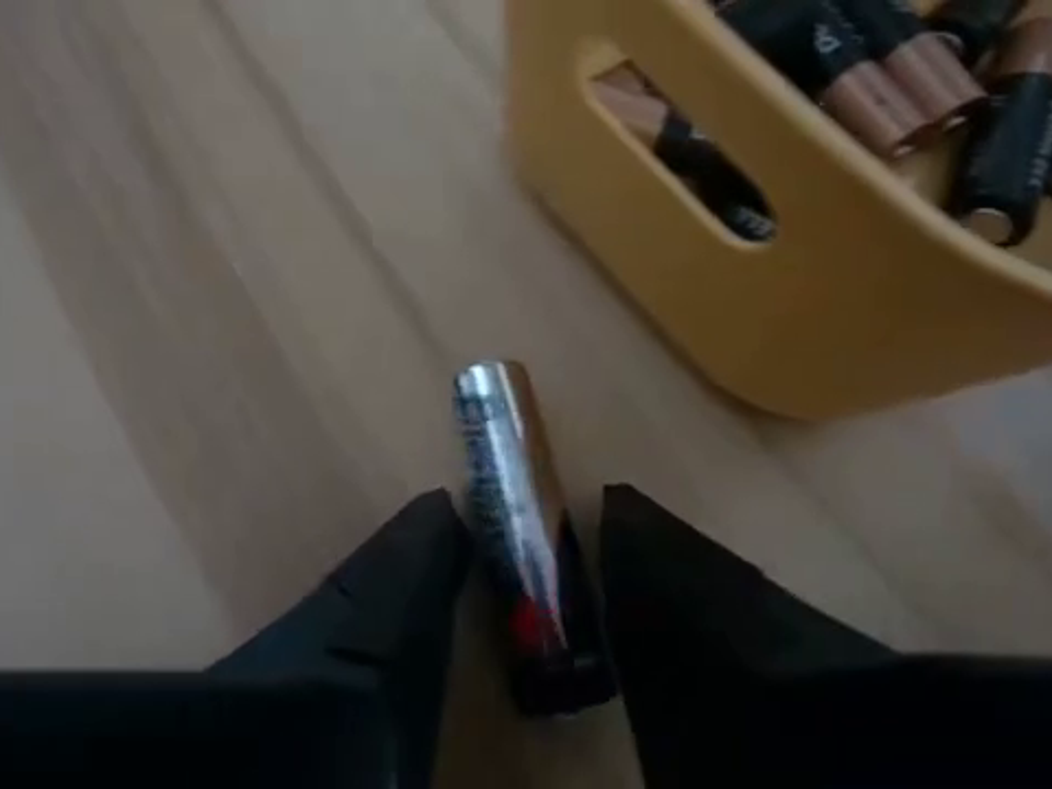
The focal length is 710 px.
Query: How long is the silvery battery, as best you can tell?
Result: 4.9 cm.
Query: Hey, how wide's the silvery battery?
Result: 1.3 cm.
